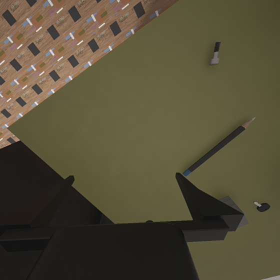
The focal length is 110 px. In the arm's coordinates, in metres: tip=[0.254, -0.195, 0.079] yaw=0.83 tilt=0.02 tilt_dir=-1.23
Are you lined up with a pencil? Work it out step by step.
Pencil: pixel (217, 147)
Where the gripper would land: (129, 140)
Error right in the picture: about 0.153 m
Error up in the picture: about -0.012 m
Picture right, in the arm's axes = (cos(yaw), sin(yaw)) = (cos(0.83), sin(0.83)) = (0.675, 0.738)
Picture up, in the arm's axes = (-sin(yaw), cos(yaw)) = (-0.738, 0.675)
Move = error right * picture right + error up * picture up = 0.153 * (0.675, 0.738) + (-0.012) * (-0.738, 0.675) = (0.112, 0.105) m
New position = tip + move = (0.254, -0.195) + (0.112, 0.105) = (0.366, -0.090) m
Length of the move = sqrt(0.112^2 + 0.105^2) = 0.154 m
Lined up (within 0.02 m)? 0.154 >= 0.02, so no
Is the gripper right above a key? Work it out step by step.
Key: pixel (262, 206)
Where the gripper would land: (129, 140)
Error right in the picture: about 0.313 m
Error up in the picture: about -0.177 m
Picture right, in the arm's axes = (cos(yaw), sin(yaw)) = (cos(0.83), sin(0.83)) = (0.675, 0.738)
Picture up, in the arm's axes = (-sin(yaw), cos(yaw)) = (-0.738, 0.675)
Move = error right * picture right + error up * picture up = 0.313 * (0.675, 0.738) + (-0.177) * (-0.738, 0.675) = (0.342, 0.112) m
New position = tip + move = (0.254, -0.195) + (0.342, 0.112) = (0.596, -0.083) m
Length of the move = sqrt(0.342^2 + 0.112^2) = 0.360 m
Lined up (within 0.02 m)? 0.360 >= 0.02, so no
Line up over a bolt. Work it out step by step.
Bolt: pixel (215, 54)
Where the gripper would land: (129, 140)
Error right in the picture: about 0.112 m
Error up in the picture: about 0.120 m
Picture right, in the arm's axes = (cos(yaw), sin(yaw)) = (cos(0.83), sin(0.83)) = (0.675, 0.738)
Picture up, in the arm's axes = (-sin(yaw), cos(yaw)) = (-0.738, 0.675)
Move = error right * picture right + error up * picture up = 0.112 * (0.675, 0.738) + 0.120 * (-0.738, 0.675) = (-0.013, 0.164) m
New position = tip + move = (0.254, -0.195) + (-0.013, 0.164) = (0.241, -0.031) m
Length of the move = sqrt((-0.013)^2 + 0.164^2) = 0.165 m
Already lined up (within 0.02 m)? 0.165 >= 0.02, so no
